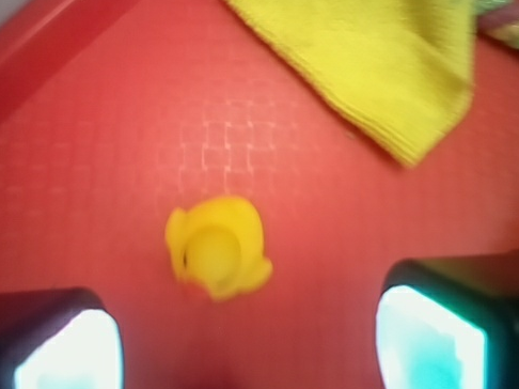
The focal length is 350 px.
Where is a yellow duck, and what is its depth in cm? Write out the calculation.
Location: (216, 239)
Edge pixels: (205, 201), (230, 297)
Apparent size = sqrt((230 - 205)^2 + (297 - 201)^2) = 99 px
Actual size: about 3.2 cm
Distance = focal length * actual size / apparent size = 350 * 3.2 / 99 = 11.3 cm
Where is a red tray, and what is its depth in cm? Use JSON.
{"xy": [123, 103], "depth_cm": 12.8}
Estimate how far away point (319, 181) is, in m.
0.129
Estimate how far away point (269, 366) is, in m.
0.121
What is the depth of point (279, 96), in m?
0.131
